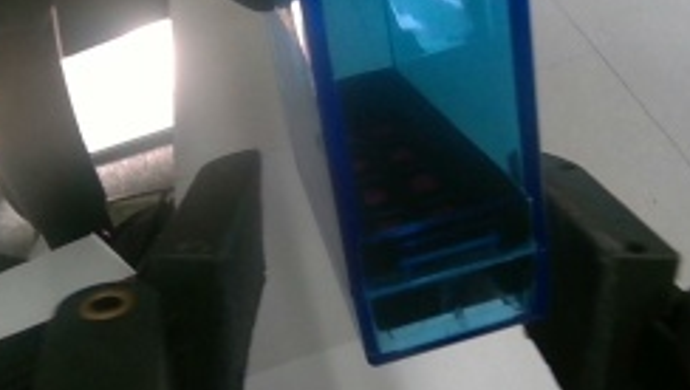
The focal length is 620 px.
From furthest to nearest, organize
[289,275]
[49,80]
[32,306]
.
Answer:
[49,80] → [32,306] → [289,275]

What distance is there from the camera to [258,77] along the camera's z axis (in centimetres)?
30.7

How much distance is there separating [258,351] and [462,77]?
16.4 cm

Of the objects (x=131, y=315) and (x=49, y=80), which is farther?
(x=49, y=80)

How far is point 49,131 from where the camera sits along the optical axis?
412 millimetres

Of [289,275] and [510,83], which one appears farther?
[289,275]

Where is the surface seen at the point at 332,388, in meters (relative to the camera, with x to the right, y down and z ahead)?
(-0.004, 0.063, 0.203)

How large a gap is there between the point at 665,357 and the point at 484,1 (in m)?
0.046

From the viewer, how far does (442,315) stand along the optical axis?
3.11 inches

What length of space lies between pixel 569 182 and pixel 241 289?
49 mm

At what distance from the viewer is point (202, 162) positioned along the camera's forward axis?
0.918ft

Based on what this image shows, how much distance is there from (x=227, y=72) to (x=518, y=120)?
0.262 metres

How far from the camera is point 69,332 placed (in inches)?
2.59

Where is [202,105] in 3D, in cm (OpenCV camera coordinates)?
(-7.1, -4.5, 30.4)

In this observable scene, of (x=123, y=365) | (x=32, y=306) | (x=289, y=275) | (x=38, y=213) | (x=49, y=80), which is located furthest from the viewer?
(x=38, y=213)

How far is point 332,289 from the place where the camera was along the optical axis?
226 mm

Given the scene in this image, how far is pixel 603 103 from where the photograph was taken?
253 mm

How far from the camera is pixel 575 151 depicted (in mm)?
241

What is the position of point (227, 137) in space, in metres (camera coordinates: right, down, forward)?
(-0.055, -0.027, 0.286)

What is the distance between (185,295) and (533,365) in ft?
0.489

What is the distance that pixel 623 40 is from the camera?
0.272 meters

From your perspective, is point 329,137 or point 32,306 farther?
point 32,306
